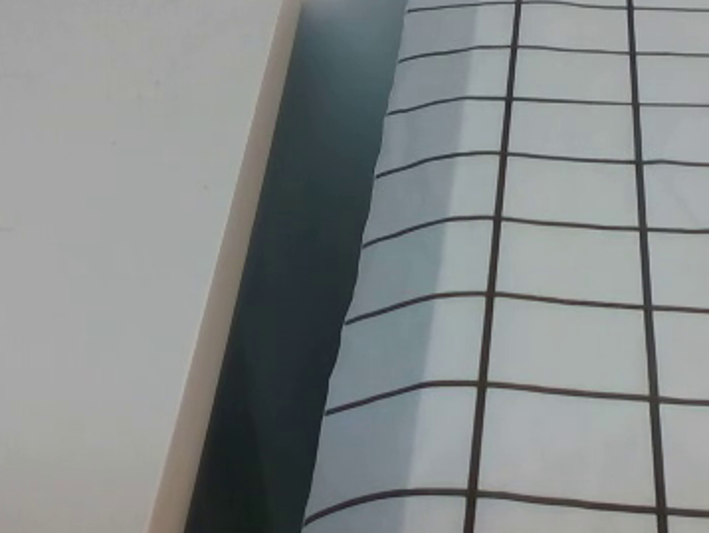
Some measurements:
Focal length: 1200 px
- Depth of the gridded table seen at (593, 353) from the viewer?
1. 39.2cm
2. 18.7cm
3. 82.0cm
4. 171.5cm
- 1
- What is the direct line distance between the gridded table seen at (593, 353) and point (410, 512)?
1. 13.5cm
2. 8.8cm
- 2
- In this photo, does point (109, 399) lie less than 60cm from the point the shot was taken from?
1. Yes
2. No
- 1
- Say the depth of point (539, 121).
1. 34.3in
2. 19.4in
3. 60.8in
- 2
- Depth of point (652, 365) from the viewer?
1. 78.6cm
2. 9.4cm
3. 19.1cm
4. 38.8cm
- 4
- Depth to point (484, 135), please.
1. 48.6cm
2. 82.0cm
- 1
